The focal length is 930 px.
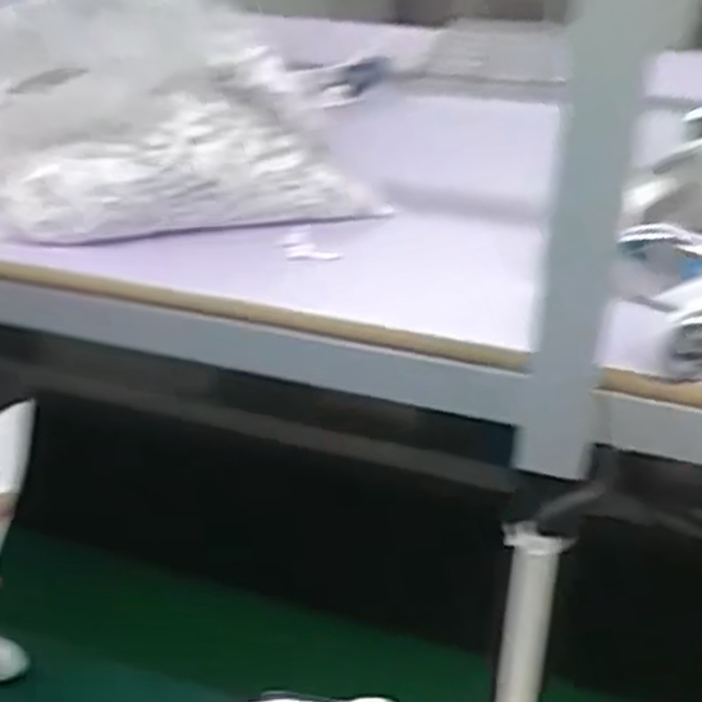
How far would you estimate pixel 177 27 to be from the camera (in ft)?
1.86

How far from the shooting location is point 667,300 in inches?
23.53

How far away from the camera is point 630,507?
1.01 m

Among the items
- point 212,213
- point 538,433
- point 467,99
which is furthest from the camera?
point 467,99

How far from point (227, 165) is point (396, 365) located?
0.18 metres

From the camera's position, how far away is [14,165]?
2.023ft

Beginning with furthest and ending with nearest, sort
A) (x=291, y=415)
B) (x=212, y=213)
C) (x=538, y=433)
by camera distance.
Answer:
(x=291, y=415) → (x=212, y=213) → (x=538, y=433)

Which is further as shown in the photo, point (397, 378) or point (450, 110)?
point (450, 110)

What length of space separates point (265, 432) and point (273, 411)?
38 mm

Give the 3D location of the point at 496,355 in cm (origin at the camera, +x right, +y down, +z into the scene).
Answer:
(8.9, 0.3, 56.7)

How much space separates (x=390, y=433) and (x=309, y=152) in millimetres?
490

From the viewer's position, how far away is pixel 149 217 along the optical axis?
0.64 meters

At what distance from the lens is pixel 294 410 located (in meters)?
1.07

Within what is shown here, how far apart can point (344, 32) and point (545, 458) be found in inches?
22.34

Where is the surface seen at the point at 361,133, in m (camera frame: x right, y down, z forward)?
(0.010, -0.208, 0.897)

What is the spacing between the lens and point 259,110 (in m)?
0.63

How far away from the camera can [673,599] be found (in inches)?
48.78

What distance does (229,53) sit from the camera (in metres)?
0.65

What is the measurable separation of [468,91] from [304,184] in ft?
1.07

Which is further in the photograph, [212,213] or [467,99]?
[467,99]

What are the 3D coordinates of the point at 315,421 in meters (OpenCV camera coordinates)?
(-0.041, 0.082, 1.078)

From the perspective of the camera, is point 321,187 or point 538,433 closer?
point 538,433

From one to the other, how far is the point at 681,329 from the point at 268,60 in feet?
1.09
